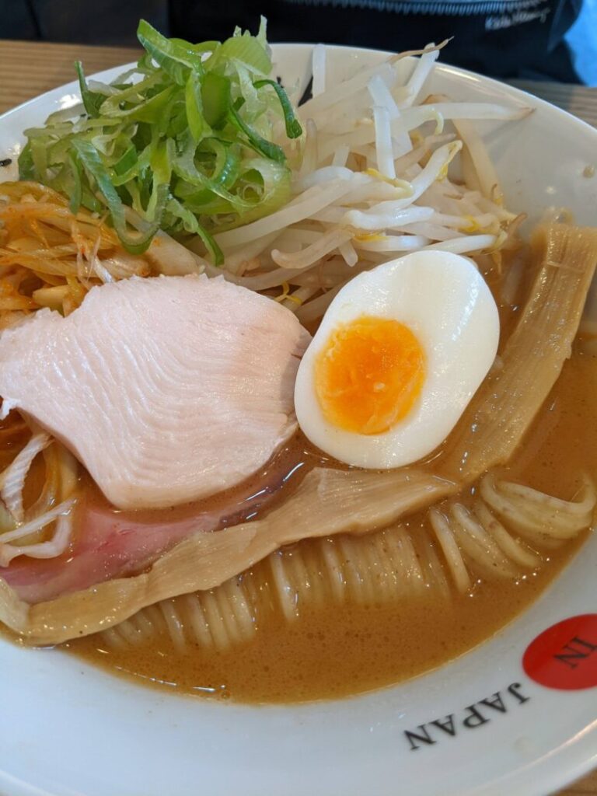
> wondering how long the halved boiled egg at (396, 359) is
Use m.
0.055
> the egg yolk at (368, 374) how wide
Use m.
0.027
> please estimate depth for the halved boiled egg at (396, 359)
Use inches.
8.2
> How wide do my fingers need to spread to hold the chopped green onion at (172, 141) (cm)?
6.8
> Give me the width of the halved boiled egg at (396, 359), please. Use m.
0.039
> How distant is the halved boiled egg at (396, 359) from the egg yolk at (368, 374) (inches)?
0.3
